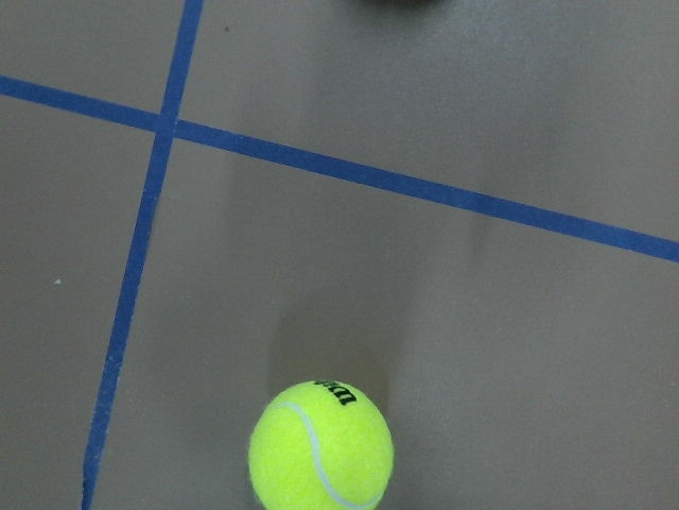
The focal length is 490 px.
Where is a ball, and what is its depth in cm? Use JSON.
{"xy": [321, 448], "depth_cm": 21.1}
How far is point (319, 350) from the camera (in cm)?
27.2
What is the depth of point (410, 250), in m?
0.27
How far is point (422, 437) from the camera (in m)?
0.27
